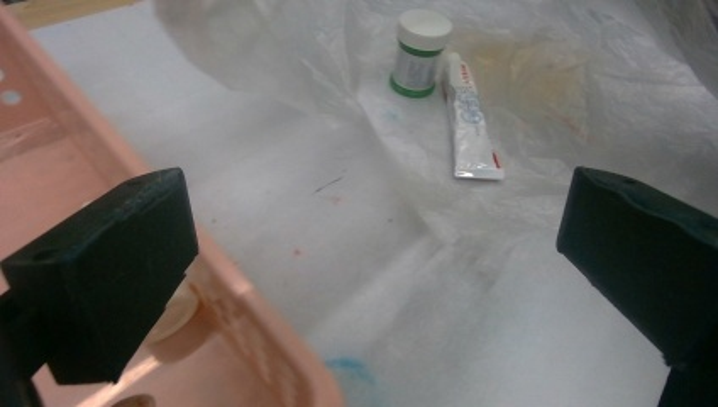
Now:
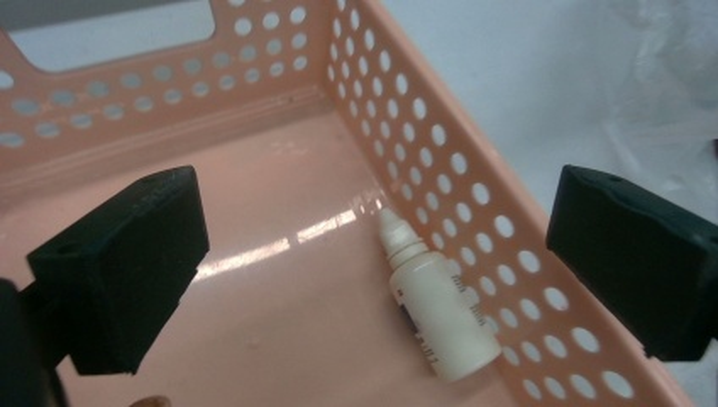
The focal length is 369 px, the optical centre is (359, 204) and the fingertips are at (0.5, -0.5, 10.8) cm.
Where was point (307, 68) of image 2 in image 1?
[27, 103]
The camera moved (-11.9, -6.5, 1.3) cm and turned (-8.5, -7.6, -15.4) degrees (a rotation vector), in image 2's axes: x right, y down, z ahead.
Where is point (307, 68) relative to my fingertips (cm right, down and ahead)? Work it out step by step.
Match in image 1: (27, 103)
Lens distortion: small
Corrected for the turn = (27, 103) rotated by (8.5, 7.6, 15.4) degrees = (131, -22)
Disparity in x = 131 - 307 = -176 px
Pixels from centre = 131 - 359 = -228 px
Depth = (focal length * move right - pixels from centre * move ahead) / disparity = (369 * (-11.9) - (-228) * 1.3) / (-176) = (-4391.1 - (-296.4)) / (-176) = -4094.7 / (-176) = 23.3 cm
Right of the camera = (x - centre x) * depth / focal length = (307 - 359) * 23.3 / 369 = -3.3 cm
Down from the camera = (y - centre y) * depth / focal length = (68 - 204) * 23.3 / 369 = -8.6 cm
Offset = (right, down, depth) - fingertips = (-3.3, -8.6, 23.3) - (0.5, -0.5, 10.8) = (-3.8, -8.1, 12.5) cm
Between the fingers? no
